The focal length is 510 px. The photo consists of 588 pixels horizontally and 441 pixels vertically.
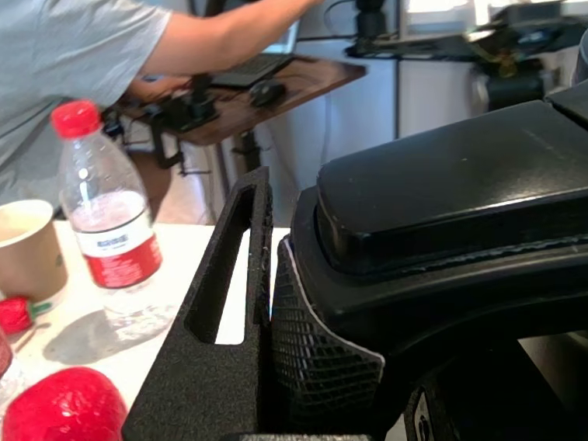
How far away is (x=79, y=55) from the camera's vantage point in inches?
28.66

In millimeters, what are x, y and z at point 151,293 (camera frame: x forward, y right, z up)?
(442, -126, -65)

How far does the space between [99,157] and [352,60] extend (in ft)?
3.73

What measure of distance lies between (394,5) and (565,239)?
140.9cm

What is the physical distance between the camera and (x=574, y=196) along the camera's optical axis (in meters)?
0.06

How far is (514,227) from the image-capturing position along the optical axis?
6.6 cm

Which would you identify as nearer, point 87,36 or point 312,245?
point 312,245

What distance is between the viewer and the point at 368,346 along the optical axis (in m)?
0.07

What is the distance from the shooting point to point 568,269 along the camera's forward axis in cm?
6.4

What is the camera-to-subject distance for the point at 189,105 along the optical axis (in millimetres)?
1044

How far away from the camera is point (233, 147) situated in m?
1.46

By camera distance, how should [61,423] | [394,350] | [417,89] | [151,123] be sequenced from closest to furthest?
1. [394,350]
2. [61,423]
3. [151,123]
4. [417,89]

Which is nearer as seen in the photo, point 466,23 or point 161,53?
point 161,53

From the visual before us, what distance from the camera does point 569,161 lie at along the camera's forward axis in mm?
70

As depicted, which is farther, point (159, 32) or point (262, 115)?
point (262, 115)

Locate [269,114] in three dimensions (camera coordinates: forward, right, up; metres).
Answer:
(1.085, -0.053, 0.228)

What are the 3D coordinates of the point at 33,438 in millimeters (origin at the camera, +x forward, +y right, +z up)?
(305, -160, -134)

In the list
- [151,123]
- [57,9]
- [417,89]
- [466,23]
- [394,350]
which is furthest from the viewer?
[417,89]

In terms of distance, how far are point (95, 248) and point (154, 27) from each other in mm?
463

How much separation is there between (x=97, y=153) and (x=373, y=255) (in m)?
0.36

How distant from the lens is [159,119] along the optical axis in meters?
1.05

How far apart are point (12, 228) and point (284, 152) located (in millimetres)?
1403

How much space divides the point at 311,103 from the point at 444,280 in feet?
5.58
